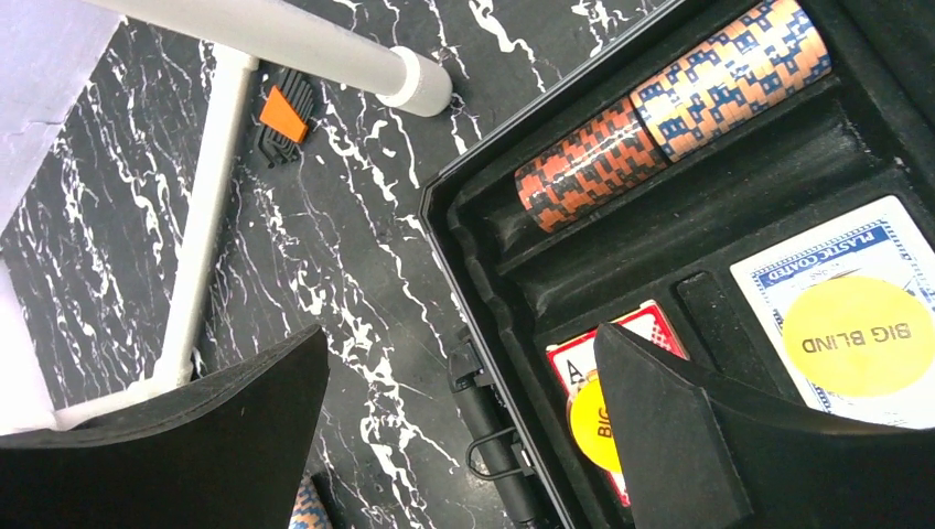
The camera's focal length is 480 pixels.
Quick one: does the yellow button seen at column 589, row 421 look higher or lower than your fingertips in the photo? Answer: Lower.
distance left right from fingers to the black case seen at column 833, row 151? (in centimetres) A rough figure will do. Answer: 16 cm right.
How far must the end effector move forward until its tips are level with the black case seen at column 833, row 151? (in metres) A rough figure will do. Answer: ~0.09 m.
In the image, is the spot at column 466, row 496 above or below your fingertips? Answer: Below.
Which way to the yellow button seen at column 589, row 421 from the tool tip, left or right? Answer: Right.
